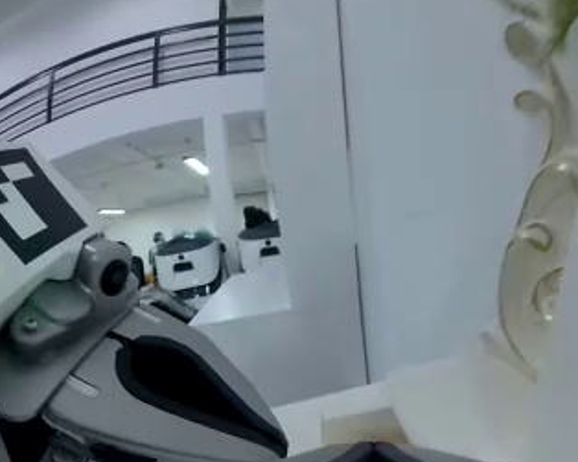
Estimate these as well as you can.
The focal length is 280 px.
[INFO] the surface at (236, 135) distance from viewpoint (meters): 3.32
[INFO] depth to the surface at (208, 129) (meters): 2.98
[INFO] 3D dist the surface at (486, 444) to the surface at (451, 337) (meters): 0.27
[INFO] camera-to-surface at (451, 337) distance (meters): 0.36
